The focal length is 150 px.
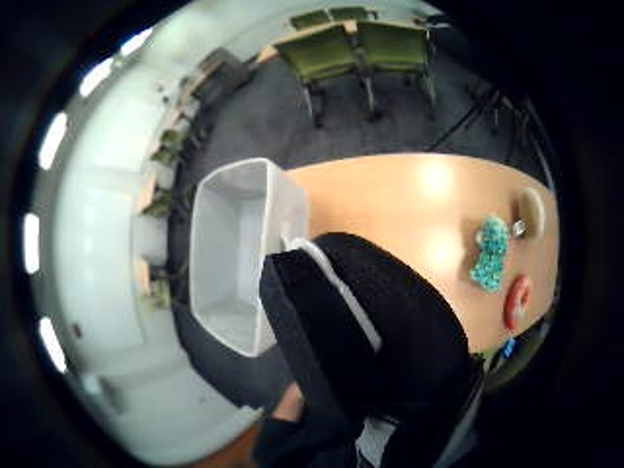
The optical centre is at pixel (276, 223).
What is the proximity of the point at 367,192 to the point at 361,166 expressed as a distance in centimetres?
6.1

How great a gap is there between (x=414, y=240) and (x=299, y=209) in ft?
0.81

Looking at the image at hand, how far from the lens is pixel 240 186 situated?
0.35 metres

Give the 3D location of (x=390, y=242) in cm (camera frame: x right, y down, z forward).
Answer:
(22.6, 3.8, 25.5)

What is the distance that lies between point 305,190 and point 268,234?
0.18 metres

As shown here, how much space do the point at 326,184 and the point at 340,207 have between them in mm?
65

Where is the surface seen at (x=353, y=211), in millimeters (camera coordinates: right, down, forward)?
(163, -26, 301)

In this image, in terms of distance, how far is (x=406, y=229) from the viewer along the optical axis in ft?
0.79

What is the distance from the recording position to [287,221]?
27.8cm

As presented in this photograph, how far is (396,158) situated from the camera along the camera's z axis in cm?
25.6

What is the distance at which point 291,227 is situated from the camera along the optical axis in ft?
0.95

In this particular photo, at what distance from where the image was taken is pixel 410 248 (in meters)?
0.23

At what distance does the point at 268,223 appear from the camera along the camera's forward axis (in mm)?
230

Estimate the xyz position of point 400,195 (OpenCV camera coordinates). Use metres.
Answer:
(0.251, -0.057, 0.251)

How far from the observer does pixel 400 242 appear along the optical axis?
245mm

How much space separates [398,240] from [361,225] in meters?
0.08

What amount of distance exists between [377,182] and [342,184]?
77 millimetres

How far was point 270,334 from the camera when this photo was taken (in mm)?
231
